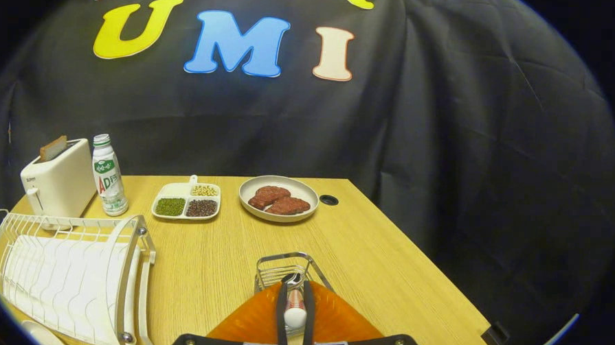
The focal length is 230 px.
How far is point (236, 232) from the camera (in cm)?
42.2
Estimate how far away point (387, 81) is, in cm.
88.9
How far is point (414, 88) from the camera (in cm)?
82.4
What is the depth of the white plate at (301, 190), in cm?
57.9
